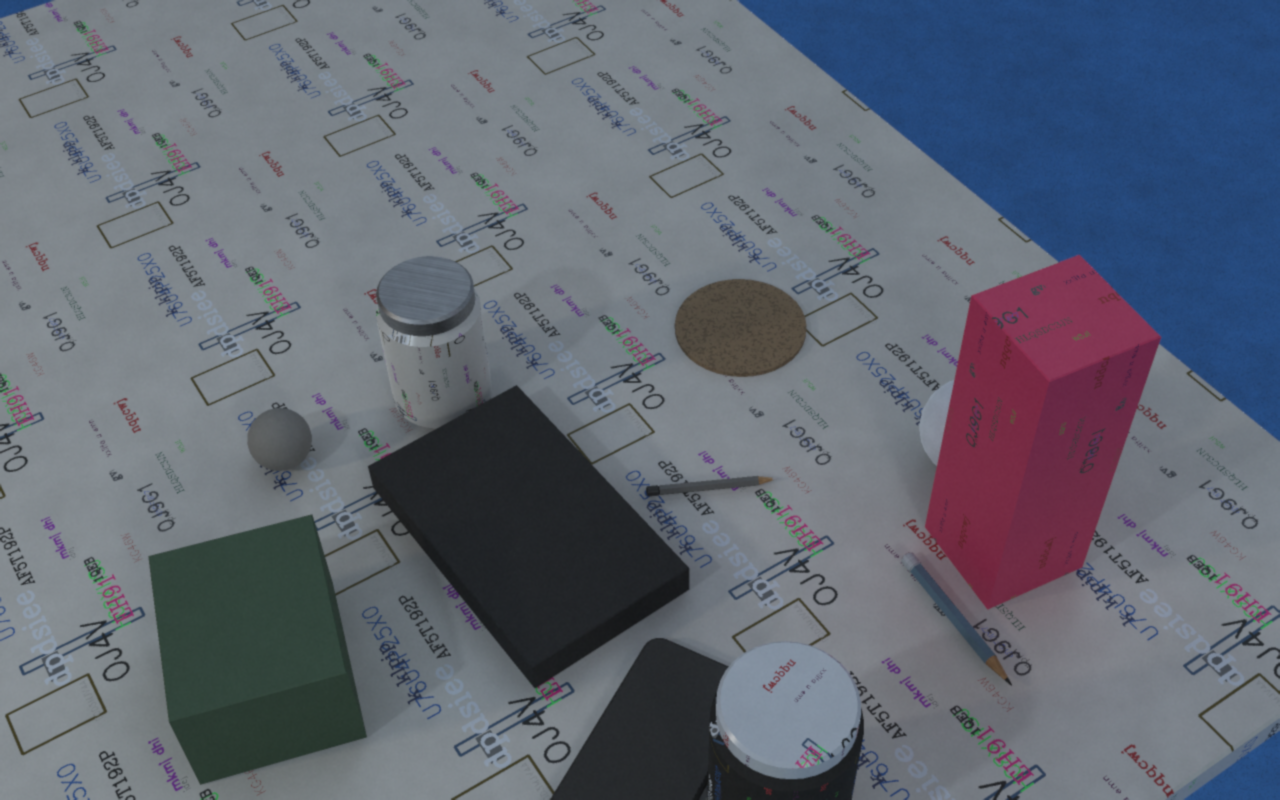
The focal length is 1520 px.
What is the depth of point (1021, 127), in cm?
244.6
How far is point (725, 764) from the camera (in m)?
0.773
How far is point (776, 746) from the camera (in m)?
0.753
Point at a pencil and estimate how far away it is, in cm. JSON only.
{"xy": [706, 485], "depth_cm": 101.5}
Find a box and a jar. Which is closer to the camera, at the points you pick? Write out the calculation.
Box: at (253, 650), depth ≈ 85.6 cm
Jar: at (433, 340), depth ≈ 99.2 cm
Compare the depths: 85.6 < 99.2
Answer: box
